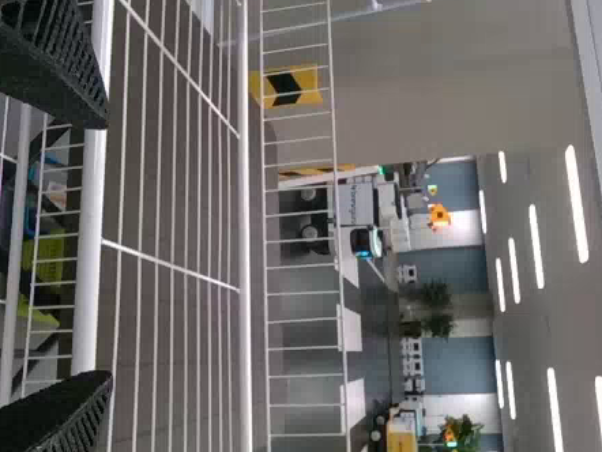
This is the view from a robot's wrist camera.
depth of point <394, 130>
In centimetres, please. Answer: 203.0
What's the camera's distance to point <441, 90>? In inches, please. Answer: 68.4
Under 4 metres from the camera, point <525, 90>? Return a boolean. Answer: true
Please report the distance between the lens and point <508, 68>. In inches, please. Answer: 63.5
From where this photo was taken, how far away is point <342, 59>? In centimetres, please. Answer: 169.2
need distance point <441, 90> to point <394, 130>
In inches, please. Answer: 12.6
